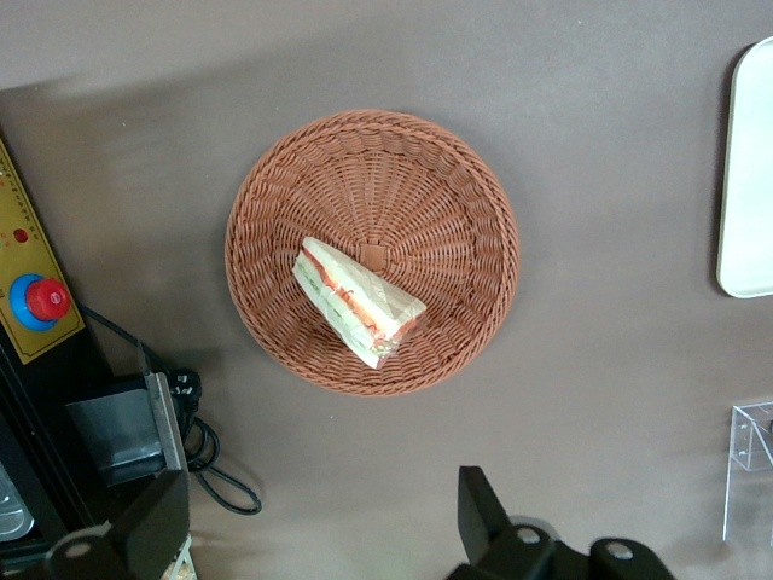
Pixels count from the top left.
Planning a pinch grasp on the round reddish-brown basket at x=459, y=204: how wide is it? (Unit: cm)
about 29.0 centimeters
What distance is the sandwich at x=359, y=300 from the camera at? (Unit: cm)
about 43.3 centimeters
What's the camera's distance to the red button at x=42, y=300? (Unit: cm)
about 45.8 centimeters
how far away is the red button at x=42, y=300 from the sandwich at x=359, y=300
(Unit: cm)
about 31.4 centimeters
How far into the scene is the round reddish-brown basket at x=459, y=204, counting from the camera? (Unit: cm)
about 49.2 centimeters
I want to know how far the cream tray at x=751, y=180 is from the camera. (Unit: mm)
about 483 millimeters
